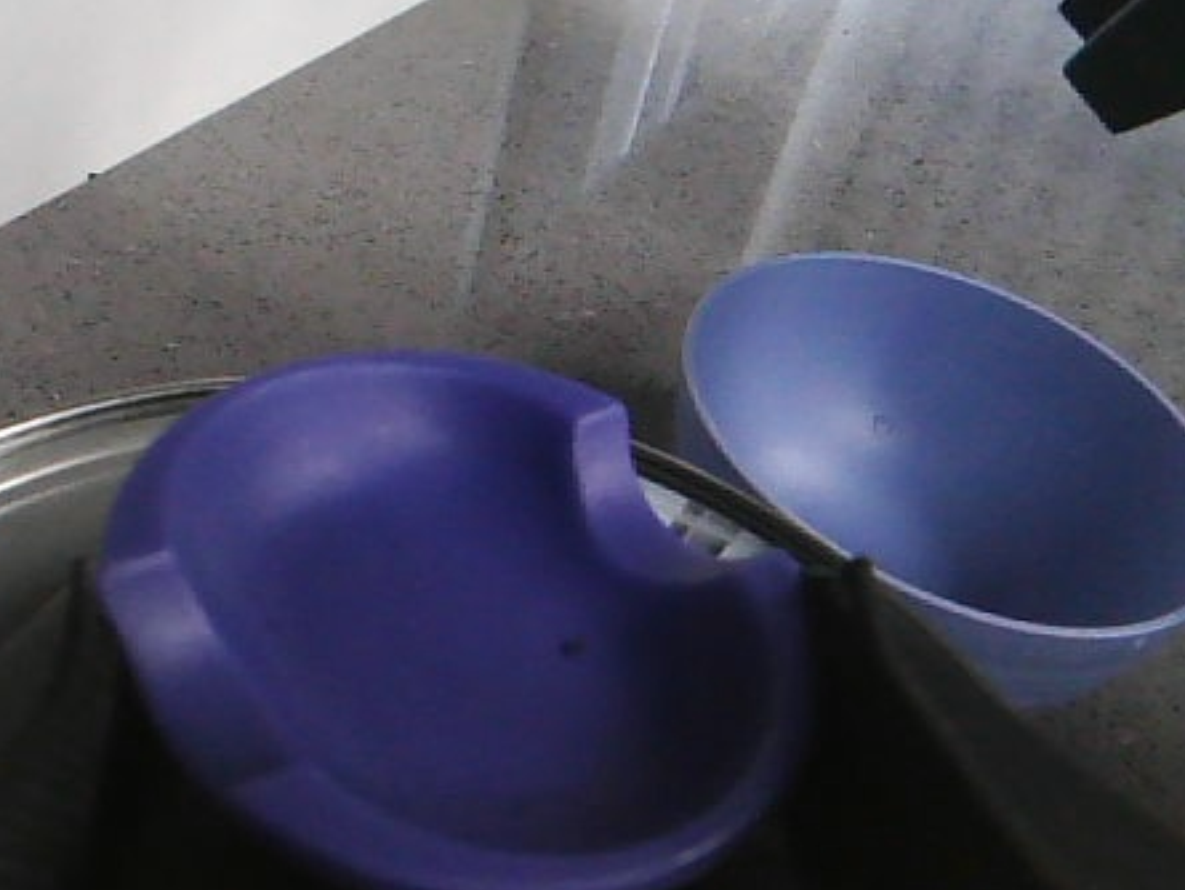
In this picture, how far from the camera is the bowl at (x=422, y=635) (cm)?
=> 11.8 cm
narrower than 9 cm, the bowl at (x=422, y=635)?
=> yes
